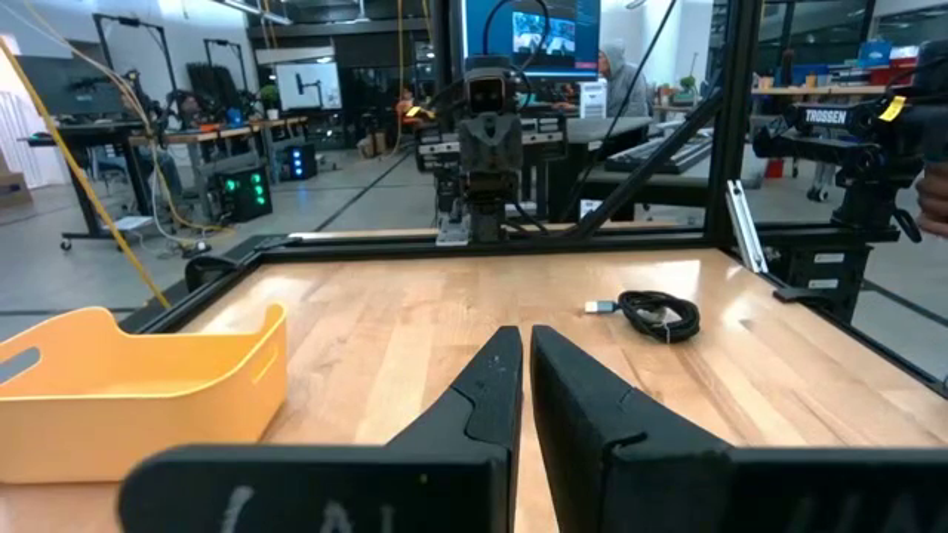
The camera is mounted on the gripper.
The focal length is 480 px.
how far left-right is the black coil at pixel (x=656, y=314) relative to the hand
To line the gripper up with the black coil at pixel (x=656, y=314), it needs to move 7.0 inches to the right.

Measured only along the gripper's pointing direction, how far away from the fingertips is the black coil at pixel (x=656, y=314)?
Only counting the approach direction, the black coil at pixel (x=656, y=314) is forward of the fingertip plane by 14.3 inches.

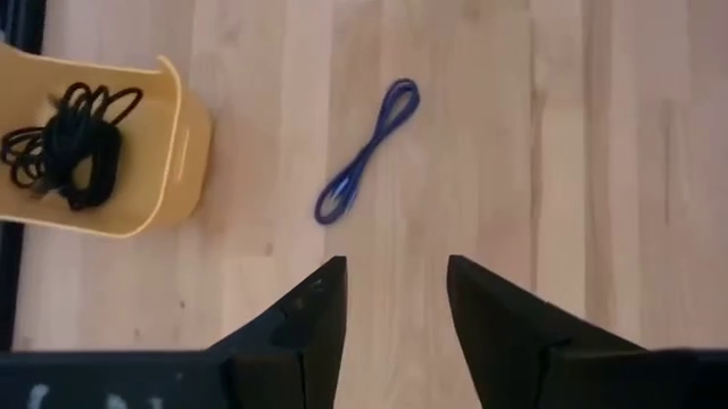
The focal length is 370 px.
how far left-right is the orange tray at pixel (x=171, y=170) relative to the hand
To line the gripper up with the orange tray at pixel (x=171, y=170), it needs to move 6.5 inches to the left.

Measured only along the gripper's pointing direction, how far away from the fingertips is the orange tray at pixel (x=171, y=170)?
Only counting the approach direction, the orange tray at pixel (x=171, y=170) is forward of the fingertip plane by 7.2 inches.

